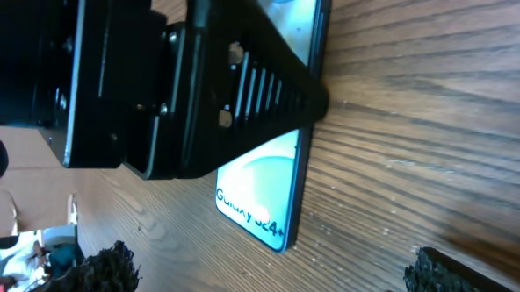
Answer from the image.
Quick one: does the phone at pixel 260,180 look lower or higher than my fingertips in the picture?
higher

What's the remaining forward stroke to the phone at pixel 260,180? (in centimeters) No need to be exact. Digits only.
8

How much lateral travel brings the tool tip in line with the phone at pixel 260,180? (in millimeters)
left 11

